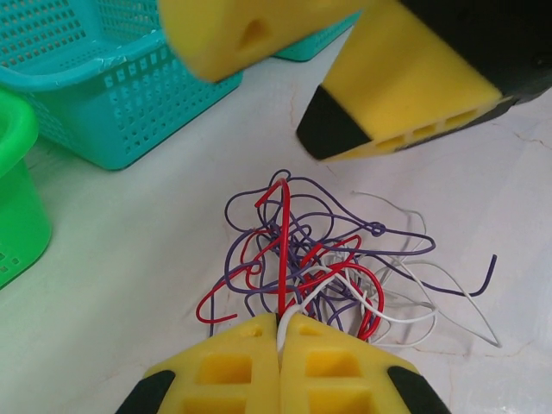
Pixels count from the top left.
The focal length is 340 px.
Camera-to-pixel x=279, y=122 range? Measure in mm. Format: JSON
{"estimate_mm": 345}
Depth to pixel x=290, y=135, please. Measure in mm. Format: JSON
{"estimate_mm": 328}
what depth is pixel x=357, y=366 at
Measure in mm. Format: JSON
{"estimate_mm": 67}
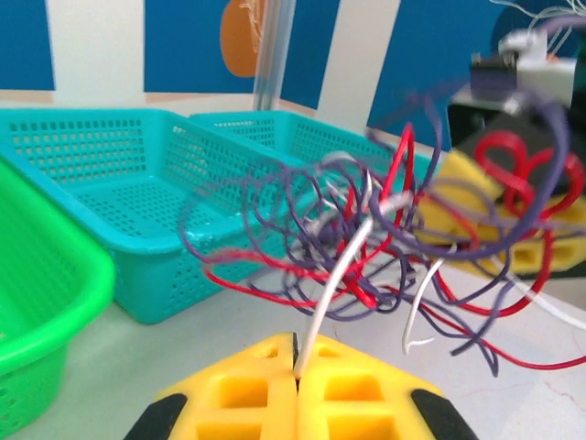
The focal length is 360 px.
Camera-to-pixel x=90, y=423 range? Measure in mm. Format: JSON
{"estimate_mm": 227}
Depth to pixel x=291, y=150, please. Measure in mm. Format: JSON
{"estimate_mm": 739}
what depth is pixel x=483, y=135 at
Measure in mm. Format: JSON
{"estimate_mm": 151}
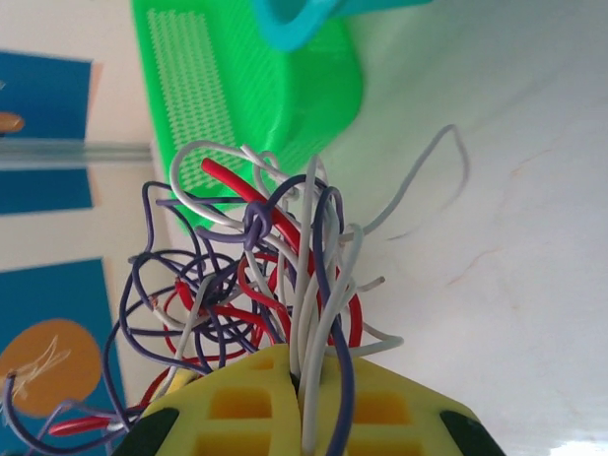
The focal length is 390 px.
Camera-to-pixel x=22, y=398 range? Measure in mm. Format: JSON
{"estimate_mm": 643}
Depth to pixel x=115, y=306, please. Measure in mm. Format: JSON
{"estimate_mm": 764}
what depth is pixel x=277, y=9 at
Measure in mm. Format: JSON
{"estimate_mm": 202}
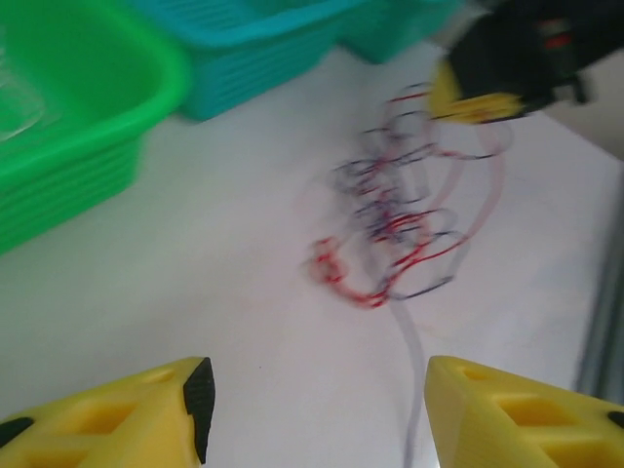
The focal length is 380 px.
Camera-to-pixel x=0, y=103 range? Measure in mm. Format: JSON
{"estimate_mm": 298}
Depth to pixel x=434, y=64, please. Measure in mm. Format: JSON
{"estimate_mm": 542}
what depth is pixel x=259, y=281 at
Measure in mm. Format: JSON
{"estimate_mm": 279}
